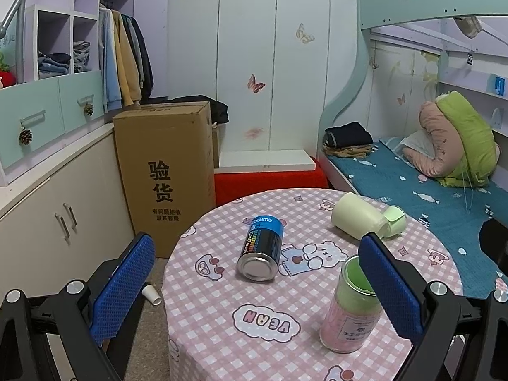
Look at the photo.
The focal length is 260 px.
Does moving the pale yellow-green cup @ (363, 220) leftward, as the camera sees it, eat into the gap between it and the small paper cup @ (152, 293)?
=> Yes
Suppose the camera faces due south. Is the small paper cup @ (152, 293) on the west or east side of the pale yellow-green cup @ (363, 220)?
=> East
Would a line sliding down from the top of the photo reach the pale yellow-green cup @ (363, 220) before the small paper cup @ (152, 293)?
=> Yes
